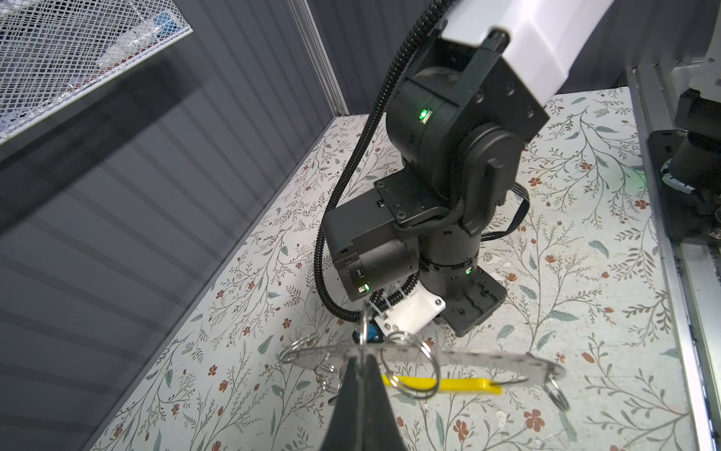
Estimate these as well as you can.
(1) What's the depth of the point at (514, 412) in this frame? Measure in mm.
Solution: around 269mm
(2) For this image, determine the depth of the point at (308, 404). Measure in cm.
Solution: around 34.3cm
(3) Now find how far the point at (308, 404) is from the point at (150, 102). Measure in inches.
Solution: around 21.7in
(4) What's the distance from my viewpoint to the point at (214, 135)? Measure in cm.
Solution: around 56.4cm
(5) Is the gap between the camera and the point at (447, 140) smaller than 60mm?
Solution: no
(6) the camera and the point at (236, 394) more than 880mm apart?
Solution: no
